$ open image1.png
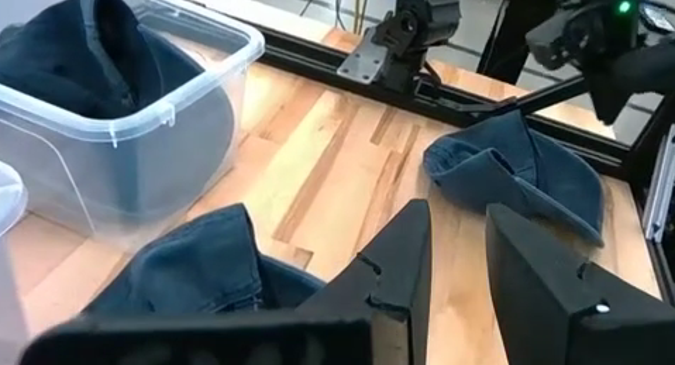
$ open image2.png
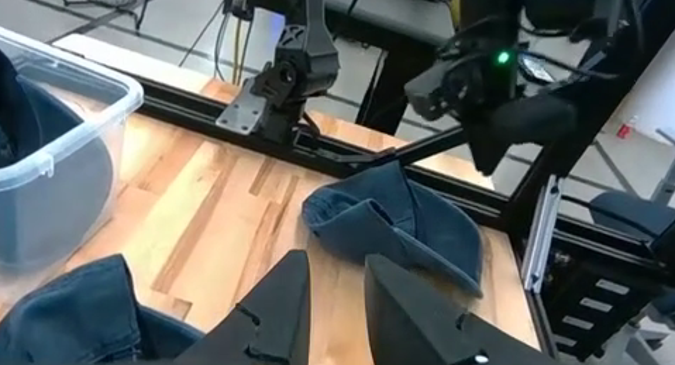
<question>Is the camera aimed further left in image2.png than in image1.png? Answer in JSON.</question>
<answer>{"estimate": "no"}</answer>
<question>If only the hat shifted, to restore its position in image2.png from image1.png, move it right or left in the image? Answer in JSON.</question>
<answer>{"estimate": "left"}</answer>
